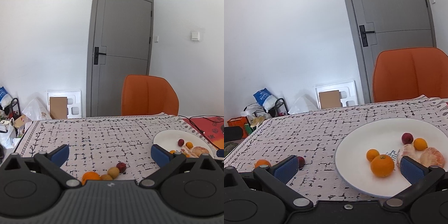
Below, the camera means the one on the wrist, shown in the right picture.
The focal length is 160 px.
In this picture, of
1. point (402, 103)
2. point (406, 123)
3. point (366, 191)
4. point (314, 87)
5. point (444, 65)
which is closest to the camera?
point (366, 191)

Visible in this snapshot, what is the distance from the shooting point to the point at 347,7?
1.400m

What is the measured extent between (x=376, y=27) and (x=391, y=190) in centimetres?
161.7

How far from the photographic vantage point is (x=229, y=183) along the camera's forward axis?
69mm

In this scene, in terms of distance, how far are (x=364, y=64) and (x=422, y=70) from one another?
3.252 ft

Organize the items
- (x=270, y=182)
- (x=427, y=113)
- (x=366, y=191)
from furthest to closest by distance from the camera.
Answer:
(x=427, y=113) → (x=366, y=191) → (x=270, y=182)

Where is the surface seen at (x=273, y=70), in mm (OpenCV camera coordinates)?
(-813, -535, 1891)

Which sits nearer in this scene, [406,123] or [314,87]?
[406,123]

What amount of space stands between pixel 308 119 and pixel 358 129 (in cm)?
24.4

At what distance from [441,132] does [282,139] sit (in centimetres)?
41.5

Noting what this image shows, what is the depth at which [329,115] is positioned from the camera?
53.2 centimetres

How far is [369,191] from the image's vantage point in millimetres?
191

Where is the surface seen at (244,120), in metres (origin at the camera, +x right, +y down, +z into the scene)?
(-1.405, 0.116, 2.150)

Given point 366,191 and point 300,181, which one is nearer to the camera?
point 366,191

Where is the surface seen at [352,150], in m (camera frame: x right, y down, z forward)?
(0.032, 0.074, 0.301)

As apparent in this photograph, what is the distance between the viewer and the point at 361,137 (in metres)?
0.327

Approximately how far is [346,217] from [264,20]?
2176mm

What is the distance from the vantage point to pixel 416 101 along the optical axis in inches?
18.59

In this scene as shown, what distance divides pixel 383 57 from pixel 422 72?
22.0 cm

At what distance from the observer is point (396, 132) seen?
1.058 ft

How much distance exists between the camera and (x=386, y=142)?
31.6 centimetres

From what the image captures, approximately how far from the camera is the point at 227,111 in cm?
236.0

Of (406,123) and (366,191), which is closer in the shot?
(366,191)
